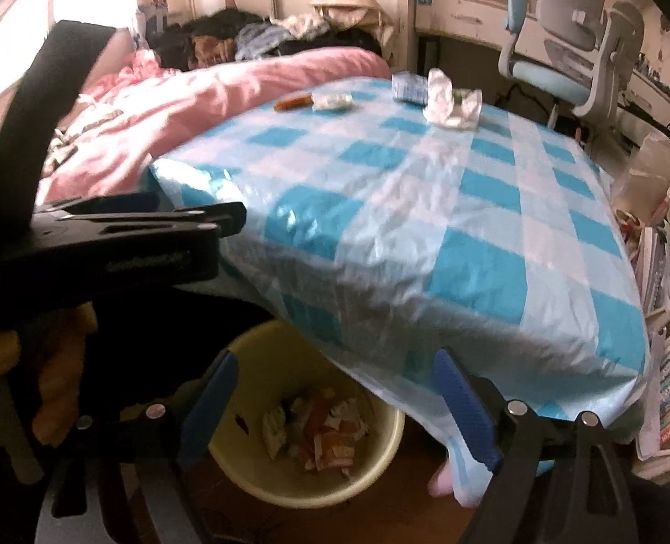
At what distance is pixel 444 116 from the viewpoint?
1.076ft

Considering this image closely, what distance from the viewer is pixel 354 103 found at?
37.5 cm

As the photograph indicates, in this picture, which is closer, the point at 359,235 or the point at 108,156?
the point at 359,235

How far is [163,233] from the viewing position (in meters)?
0.081

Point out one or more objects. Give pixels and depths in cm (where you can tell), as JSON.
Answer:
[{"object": "pink duvet", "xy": [163, 104], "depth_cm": 32.5}, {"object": "checked blue tablecloth", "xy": [428, 210], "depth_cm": 18.5}, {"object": "blue office chair", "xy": [565, 63]}, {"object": "orange wrapper", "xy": [294, 103], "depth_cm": 35.7}, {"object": "blue packet", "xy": [407, 87], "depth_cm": 36.2}, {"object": "small white wad", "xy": [332, 102], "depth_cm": 34.4}]

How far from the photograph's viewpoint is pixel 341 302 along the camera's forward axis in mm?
187

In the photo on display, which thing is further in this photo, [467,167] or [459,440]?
[467,167]

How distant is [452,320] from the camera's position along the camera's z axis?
0.470 feet

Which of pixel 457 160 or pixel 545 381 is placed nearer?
pixel 545 381

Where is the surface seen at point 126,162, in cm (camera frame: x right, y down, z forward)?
(-25.1, -13.4, 25.2)

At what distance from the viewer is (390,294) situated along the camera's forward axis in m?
0.157

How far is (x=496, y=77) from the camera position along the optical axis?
1070 millimetres

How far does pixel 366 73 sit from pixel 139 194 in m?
0.642

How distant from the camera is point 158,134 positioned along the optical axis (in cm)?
27.4

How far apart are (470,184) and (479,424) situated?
20.5 cm

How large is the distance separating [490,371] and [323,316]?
13.0 cm

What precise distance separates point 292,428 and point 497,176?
18.51 inches

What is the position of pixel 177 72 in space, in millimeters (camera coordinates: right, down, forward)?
(-637, -818, 792)
